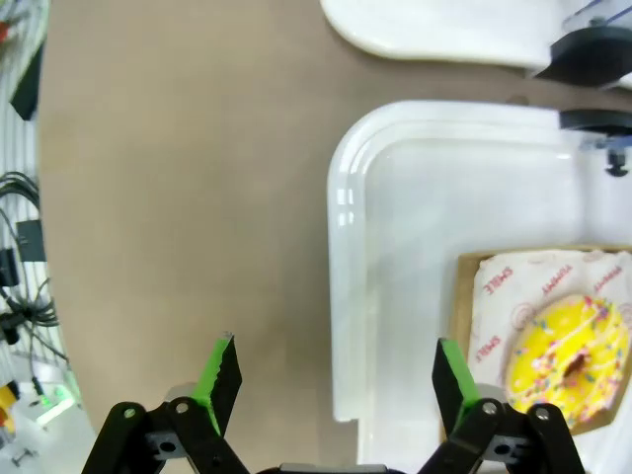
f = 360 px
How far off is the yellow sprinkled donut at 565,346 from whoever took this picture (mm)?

162

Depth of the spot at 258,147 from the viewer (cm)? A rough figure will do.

20

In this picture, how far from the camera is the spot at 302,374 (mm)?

227

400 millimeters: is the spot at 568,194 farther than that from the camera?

No

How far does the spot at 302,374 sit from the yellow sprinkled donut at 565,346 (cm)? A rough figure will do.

17

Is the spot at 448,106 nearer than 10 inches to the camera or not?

Yes

